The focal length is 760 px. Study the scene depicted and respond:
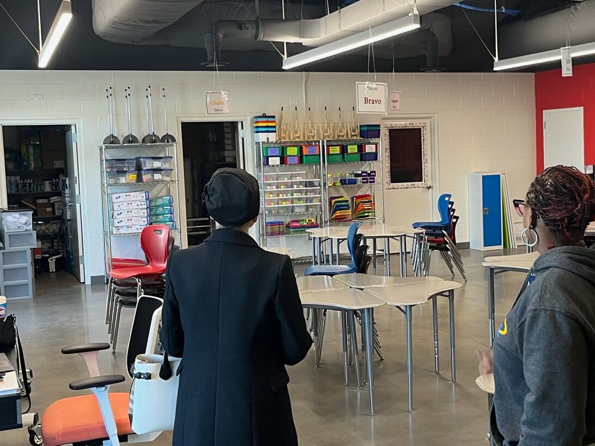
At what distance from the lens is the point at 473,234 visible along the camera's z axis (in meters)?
12.9

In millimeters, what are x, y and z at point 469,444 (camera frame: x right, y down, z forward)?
(981, 1257, 4287)

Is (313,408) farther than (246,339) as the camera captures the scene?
Yes

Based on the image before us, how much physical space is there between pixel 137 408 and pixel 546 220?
6.14ft

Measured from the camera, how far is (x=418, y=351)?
642cm

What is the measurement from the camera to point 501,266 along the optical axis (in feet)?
19.7

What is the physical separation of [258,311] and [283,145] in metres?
9.31

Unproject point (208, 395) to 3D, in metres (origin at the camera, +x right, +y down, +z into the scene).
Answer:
(-0.27, 0.52, 2.37)

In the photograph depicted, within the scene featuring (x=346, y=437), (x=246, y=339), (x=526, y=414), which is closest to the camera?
(x=526, y=414)

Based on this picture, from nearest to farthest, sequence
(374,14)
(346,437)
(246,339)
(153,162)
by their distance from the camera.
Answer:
(246,339) → (346,437) → (374,14) → (153,162)

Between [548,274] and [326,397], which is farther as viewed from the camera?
[326,397]

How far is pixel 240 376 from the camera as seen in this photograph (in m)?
2.34

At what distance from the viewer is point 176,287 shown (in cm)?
246

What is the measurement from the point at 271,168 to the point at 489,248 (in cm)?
390

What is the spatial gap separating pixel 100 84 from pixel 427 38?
4.73 m

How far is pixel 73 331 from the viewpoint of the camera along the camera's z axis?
7.85 m

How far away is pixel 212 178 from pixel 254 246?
0.29m

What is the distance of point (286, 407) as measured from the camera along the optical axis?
2443mm

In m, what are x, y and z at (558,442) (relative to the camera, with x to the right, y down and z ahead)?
(0.60, 0.51, 1.72)

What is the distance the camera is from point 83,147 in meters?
10.9

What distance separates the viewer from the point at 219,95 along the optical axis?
411 inches

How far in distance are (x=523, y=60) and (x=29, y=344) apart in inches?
292
